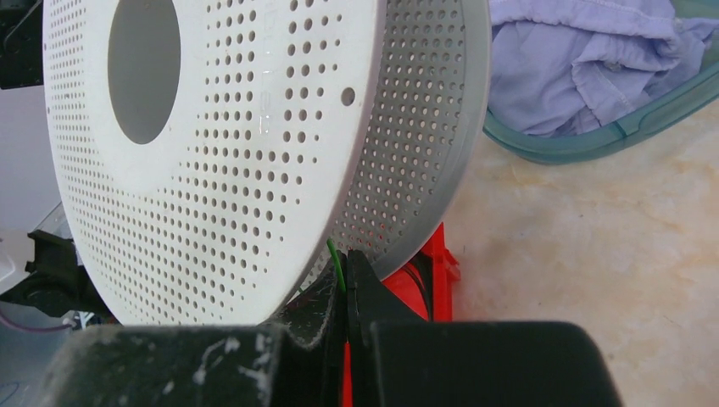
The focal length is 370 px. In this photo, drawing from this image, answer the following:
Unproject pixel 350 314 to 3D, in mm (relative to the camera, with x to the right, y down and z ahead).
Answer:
(-2, 24, 83)

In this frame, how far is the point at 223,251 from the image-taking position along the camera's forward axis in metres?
0.105

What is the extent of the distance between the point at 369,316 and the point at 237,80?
0.229 ft

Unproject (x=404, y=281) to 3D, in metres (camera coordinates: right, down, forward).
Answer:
(0.044, 0.074, 0.365)

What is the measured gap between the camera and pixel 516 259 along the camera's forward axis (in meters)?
0.348

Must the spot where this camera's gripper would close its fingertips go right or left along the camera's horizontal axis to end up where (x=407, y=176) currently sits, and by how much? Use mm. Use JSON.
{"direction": "right", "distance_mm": 23}

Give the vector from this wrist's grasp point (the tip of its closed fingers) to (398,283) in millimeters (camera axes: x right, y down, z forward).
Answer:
(43, 57, 220)

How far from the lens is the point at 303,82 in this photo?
84mm

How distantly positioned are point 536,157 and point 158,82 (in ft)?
0.908

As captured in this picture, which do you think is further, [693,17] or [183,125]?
[693,17]

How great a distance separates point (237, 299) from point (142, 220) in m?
0.056

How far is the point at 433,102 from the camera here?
0.456ft

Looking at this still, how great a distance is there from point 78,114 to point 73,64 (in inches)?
0.86

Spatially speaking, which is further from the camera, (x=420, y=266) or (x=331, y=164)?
(x=420, y=266)

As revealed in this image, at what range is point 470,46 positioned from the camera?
12.9 centimetres

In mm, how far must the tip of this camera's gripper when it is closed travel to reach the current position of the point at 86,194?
119

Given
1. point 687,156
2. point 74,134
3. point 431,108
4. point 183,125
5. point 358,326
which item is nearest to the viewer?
point 358,326

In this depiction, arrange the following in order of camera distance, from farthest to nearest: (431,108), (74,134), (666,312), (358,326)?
(666,312) > (74,134) > (431,108) > (358,326)

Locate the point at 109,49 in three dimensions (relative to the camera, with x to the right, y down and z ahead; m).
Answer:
(-0.096, -0.060, 0.138)

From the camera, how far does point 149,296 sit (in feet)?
0.428

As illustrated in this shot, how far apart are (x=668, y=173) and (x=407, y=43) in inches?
12.39

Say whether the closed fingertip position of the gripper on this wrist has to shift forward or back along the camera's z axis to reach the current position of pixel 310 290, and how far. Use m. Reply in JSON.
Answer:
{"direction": "back", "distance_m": 0.050}

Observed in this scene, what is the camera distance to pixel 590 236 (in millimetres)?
329

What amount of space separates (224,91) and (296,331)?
0.222ft

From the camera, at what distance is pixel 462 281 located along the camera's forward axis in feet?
1.184

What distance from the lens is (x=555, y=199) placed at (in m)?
0.352
